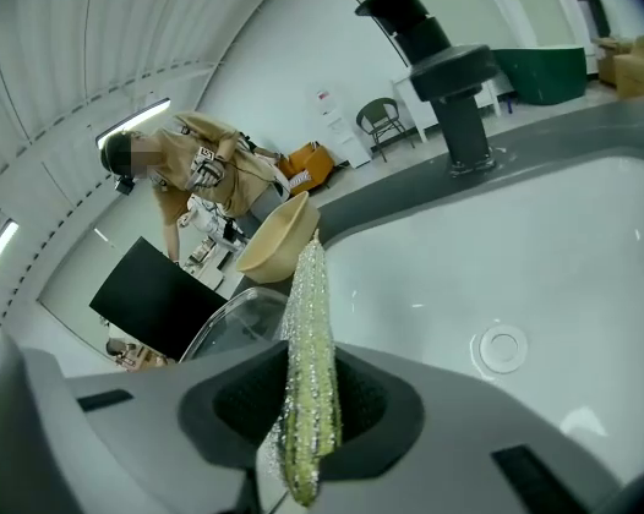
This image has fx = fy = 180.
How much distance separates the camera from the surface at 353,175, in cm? It's roughly 258.5 cm from the lens.
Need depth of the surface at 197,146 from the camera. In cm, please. Depth: 67.3 cm.
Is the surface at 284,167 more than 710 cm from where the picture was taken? no
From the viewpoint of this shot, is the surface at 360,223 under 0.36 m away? yes
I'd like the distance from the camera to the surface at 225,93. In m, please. It's 2.358 m away.
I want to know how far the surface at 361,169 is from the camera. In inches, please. Its depth is about 100.8 in.
